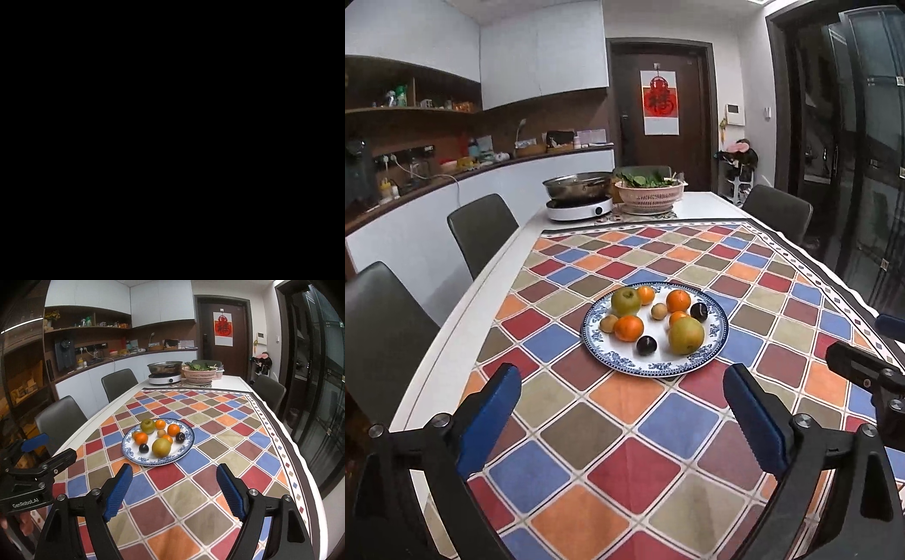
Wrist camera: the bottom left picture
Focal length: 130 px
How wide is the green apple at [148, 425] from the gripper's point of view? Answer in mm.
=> Approx. 47mm
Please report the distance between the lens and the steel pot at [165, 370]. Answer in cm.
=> Approx. 82.8cm
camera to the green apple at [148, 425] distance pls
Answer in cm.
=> Approx. 39.9cm
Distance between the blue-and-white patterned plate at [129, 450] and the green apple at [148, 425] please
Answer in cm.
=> Approx. 9.5cm
